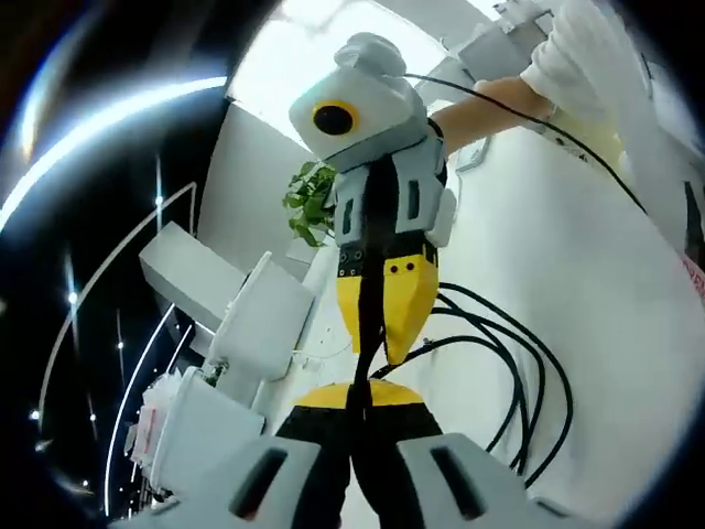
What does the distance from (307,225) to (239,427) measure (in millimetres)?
759

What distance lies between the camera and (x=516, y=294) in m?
0.196

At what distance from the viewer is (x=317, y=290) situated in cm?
88.4

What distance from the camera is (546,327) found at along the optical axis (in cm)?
14.7

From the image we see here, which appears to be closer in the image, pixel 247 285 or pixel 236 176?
pixel 247 285

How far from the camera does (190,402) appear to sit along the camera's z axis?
0.412 meters

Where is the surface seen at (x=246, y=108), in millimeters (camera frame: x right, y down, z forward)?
(-1366, -1911, 2041)

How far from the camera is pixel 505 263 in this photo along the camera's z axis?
0.229 meters

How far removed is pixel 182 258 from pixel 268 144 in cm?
179.7

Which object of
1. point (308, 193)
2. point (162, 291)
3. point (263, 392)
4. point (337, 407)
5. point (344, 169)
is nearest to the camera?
point (337, 407)

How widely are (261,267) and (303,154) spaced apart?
2.119 m

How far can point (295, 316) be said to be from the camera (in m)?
0.757

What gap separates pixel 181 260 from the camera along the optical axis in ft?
7.571

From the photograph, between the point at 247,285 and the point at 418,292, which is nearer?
the point at 418,292

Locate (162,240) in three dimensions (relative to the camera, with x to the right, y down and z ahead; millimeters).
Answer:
(-2621, -361, 2224)

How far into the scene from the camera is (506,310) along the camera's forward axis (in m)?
0.198

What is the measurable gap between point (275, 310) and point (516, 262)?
0.682 metres

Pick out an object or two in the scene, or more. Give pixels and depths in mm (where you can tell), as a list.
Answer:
- black data cable [541,381]
- green plant [308,204]: 823 mm
- white table [600,276]
